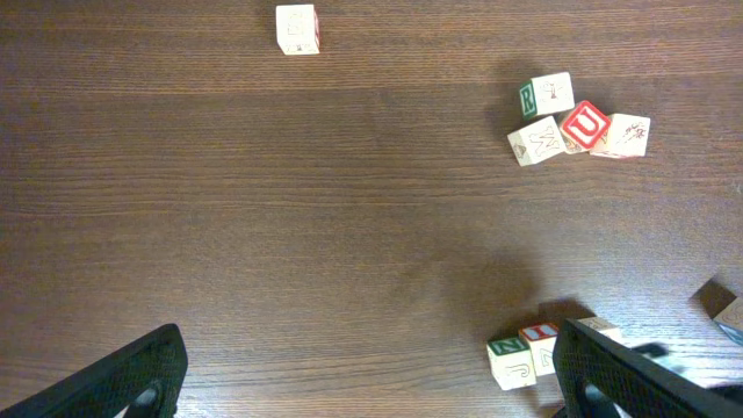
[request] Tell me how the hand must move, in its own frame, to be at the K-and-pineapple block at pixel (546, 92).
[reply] right 14.0 centimetres, then up 2.4 centimetres, then forward 24.2 centimetres
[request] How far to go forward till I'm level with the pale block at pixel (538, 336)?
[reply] 17.1 centimetres
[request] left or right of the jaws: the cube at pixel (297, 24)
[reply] left
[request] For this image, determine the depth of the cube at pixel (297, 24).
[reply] 30.2 centimetres
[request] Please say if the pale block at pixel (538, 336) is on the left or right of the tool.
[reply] right
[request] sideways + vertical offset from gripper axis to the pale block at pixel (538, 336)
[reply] right 14.2 centimetres, then down 16.7 centimetres
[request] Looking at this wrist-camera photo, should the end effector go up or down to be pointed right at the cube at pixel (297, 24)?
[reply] up
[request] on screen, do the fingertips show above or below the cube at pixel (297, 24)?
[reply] below
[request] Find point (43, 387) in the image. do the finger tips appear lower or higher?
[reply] higher
